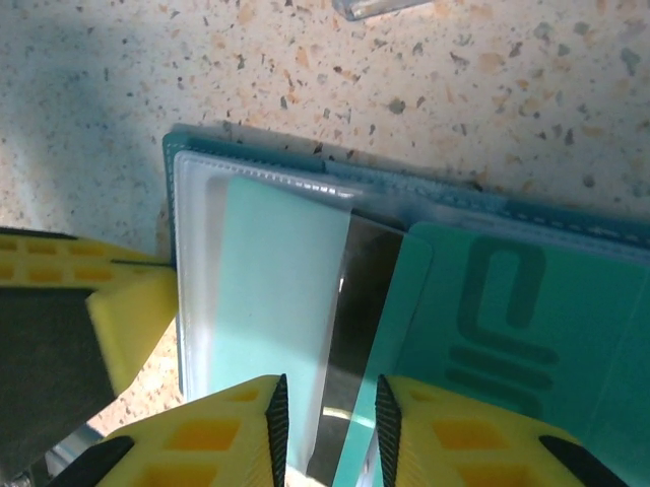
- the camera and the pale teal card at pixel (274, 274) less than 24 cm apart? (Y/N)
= Y
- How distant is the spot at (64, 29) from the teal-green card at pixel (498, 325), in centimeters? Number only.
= 16.7
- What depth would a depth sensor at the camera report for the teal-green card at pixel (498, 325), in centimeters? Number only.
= 8.3
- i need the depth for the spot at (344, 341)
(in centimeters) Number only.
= 10.3
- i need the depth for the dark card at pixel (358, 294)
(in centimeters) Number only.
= 9.7
